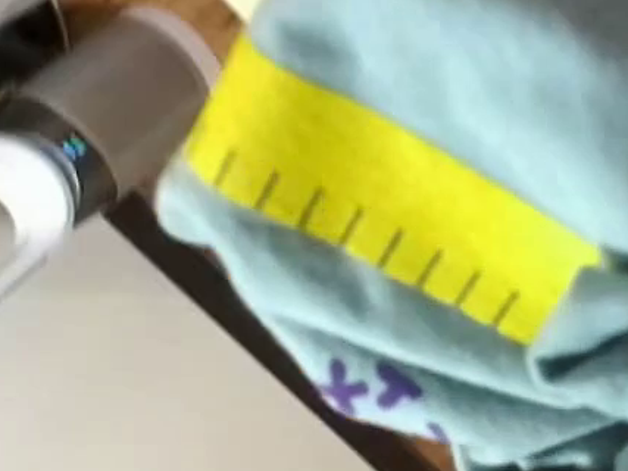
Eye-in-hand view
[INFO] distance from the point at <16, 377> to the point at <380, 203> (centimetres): 186
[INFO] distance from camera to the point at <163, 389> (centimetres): 204
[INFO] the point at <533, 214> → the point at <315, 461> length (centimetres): 206
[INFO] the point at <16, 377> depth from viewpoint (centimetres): 193
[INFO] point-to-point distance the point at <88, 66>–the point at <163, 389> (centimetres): 64
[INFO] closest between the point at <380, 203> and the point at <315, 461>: point at <380, 203>
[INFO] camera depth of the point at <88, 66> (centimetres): 166
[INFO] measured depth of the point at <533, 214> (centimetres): 14
